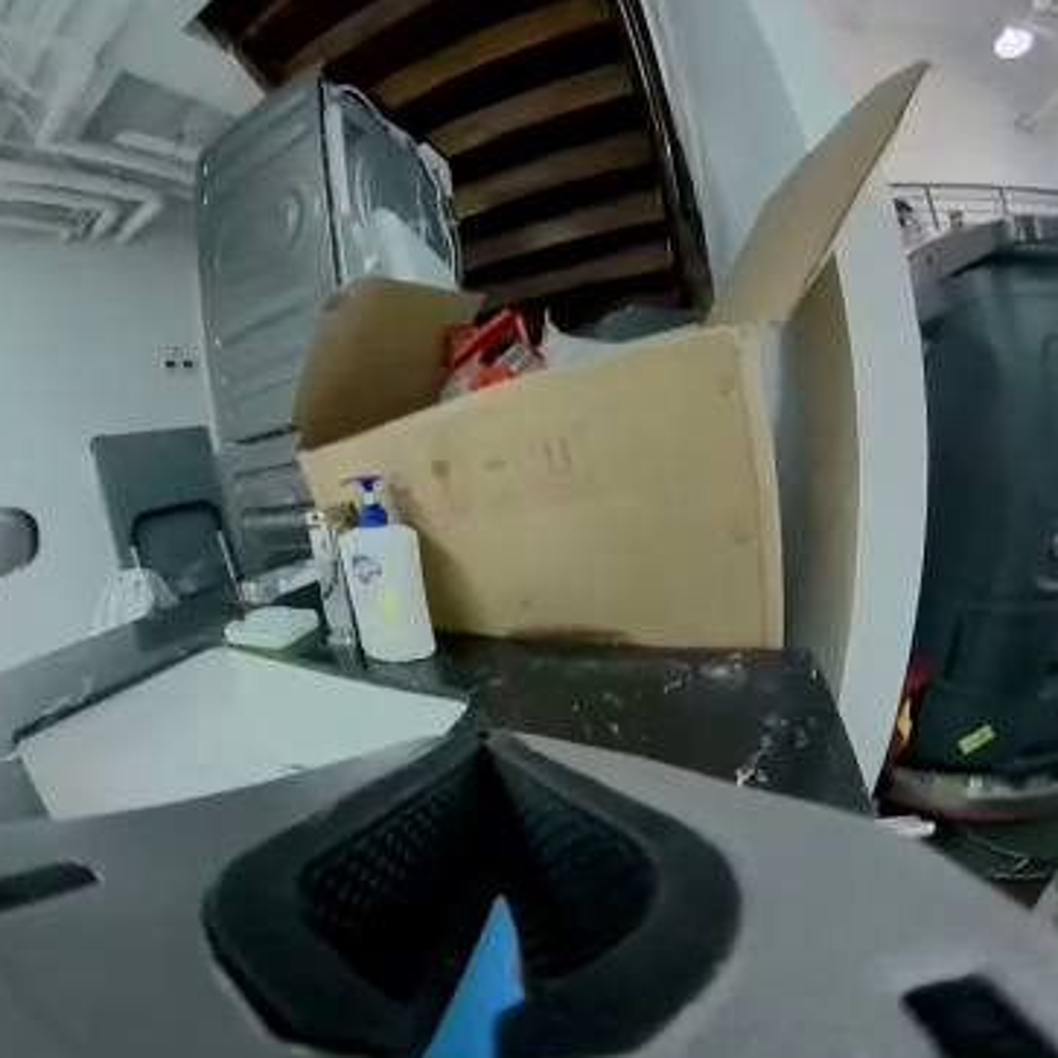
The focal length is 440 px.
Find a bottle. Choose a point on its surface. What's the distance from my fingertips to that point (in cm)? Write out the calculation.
Where the fingertips would meet: at (455, 723), depth ≈ 10.7 cm
Bottle: at (383, 575), depth ≈ 43.1 cm
Forward = object depth − fingertip depth = 43.1 − 10.7 = 32.4 cm
Right of the fingertips ≈ -9.3 cm
Down from the fingertips ≈ 0.5 cm
Total distance = √(forward² + right² + down²) = √(32.4² + (-9.3)² + 0.5²) = 33.7 cm
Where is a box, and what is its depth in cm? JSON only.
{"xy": [604, 496], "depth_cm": 36.5}
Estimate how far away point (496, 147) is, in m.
1.438
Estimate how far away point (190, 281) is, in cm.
218.7
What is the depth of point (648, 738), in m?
0.278
